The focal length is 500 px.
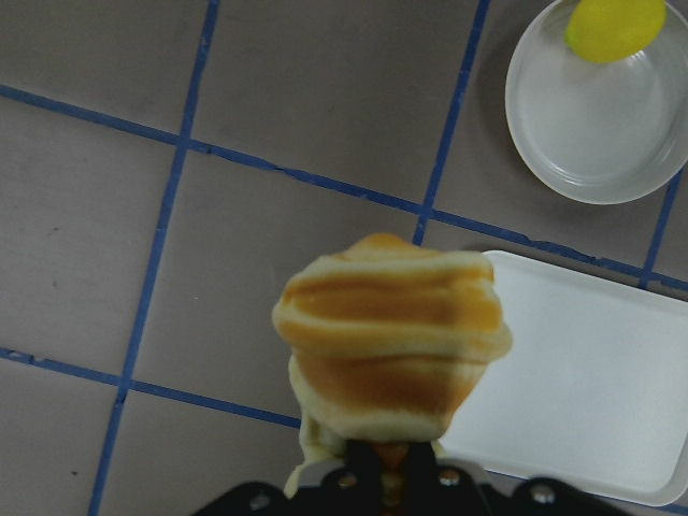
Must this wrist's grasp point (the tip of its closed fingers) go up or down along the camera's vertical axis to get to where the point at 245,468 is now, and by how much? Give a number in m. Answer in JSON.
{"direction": "down", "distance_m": 0.158}

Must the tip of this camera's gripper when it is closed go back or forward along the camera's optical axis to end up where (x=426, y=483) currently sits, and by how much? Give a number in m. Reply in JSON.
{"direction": "back", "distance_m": 0.047}

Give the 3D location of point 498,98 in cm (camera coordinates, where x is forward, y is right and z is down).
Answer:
(47.8, 14.2, -15.1)

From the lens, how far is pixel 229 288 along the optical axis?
48.3 cm

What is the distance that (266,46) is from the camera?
1.501 feet

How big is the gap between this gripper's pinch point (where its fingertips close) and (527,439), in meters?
0.425

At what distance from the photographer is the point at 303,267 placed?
48.6cm

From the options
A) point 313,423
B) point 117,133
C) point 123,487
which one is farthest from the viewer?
point 123,487

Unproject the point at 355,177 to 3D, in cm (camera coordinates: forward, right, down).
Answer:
(47.8, 0.5, -7.4)

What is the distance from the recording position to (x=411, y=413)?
0.397ft

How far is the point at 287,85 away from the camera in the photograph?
463 mm

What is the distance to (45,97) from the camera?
450mm

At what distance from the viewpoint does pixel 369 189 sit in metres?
0.481

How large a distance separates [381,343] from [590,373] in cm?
48.0

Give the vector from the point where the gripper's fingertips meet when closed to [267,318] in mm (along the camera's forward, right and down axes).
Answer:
(330, -93, 3)

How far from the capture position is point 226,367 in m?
0.492

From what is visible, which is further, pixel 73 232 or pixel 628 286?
pixel 628 286

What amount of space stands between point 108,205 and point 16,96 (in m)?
0.125

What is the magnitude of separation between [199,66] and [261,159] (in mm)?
101

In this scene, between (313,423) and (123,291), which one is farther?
(123,291)

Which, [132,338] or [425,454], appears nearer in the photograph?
[425,454]

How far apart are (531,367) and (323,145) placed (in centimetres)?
30.9

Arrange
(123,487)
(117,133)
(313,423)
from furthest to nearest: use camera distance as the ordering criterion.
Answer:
(123,487)
(117,133)
(313,423)

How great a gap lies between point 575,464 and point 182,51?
0.575 meters

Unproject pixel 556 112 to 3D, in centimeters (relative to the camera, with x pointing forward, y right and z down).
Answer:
(48.1, 19.9, -13.8)

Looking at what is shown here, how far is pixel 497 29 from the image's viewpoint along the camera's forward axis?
470mm

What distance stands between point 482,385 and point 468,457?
79 millimetres
